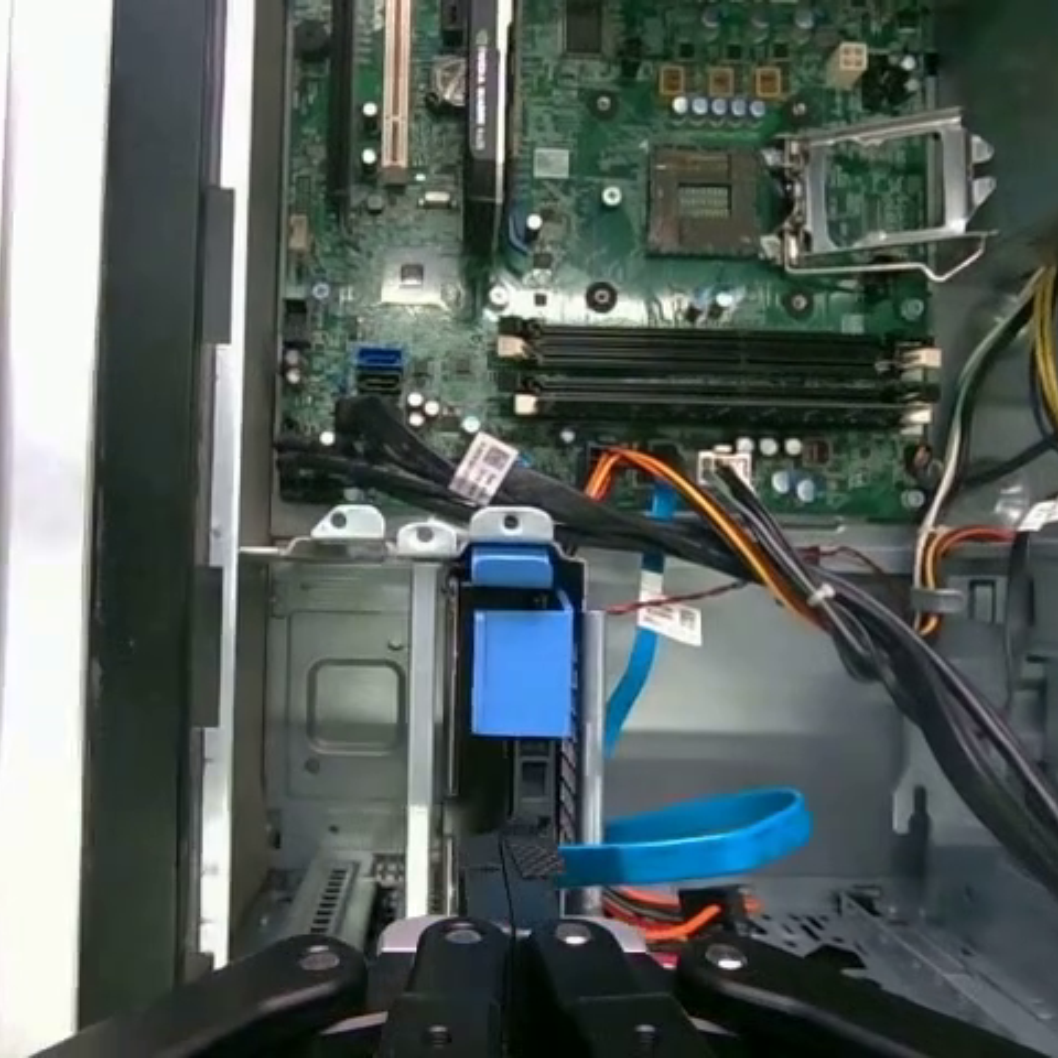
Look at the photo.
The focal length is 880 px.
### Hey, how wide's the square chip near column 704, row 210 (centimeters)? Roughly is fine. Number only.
4

